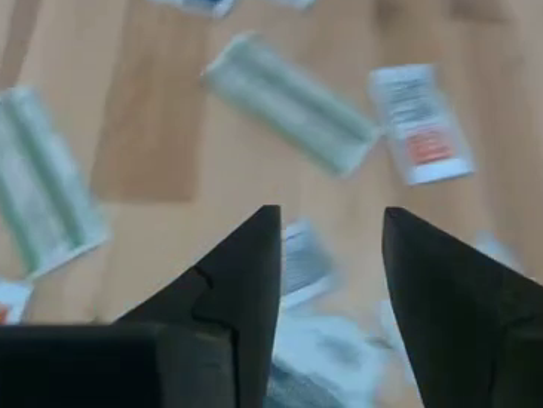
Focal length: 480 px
> gap between jaw tips and the white packet near (423, 131) (cm)?
14.2
